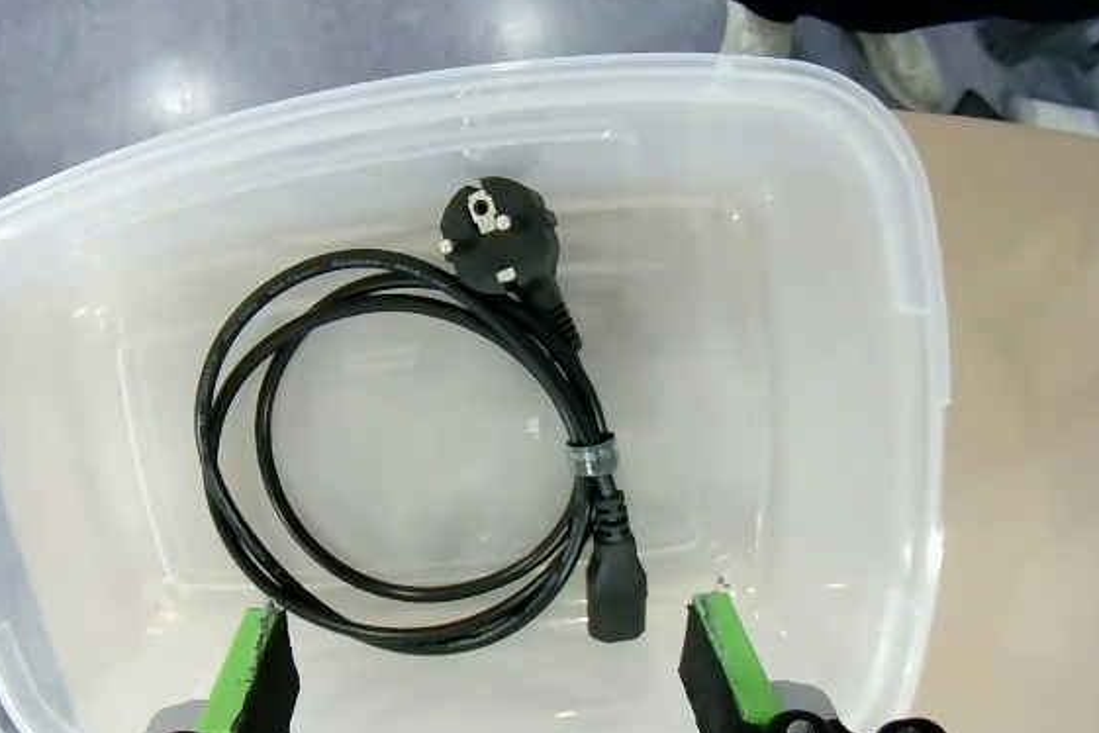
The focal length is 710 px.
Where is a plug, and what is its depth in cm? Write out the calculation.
Pixel: (498, 226)
Opposite edges: (502, 295), (550, 212)
Size in pixels = √((550 − 502)² + (295 − 212)²) = 96 px
Real size ≈ 3.1 cm
Distance = focal length × real size / size in pixels = 710 × 3.1 / 96 = 22.9 cm
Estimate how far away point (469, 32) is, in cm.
102.7
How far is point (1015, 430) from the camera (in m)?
0.26
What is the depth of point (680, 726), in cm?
22.7
